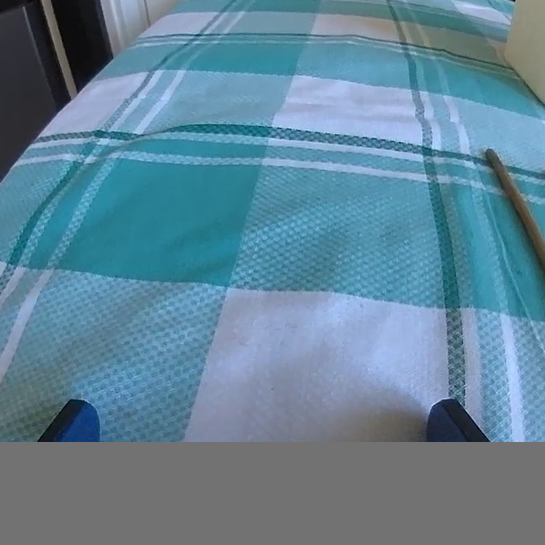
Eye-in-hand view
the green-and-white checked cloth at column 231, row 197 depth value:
17.5 cm
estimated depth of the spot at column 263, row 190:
17.8 cm
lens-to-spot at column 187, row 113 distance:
22.9 cm
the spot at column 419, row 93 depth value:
24.9 cm
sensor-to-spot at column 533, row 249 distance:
15.4 cm
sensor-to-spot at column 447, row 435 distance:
8.8 cm
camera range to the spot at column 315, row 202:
17.2 cm
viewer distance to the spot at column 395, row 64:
28.3 cm
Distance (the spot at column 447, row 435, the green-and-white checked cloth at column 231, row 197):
12.5 cm
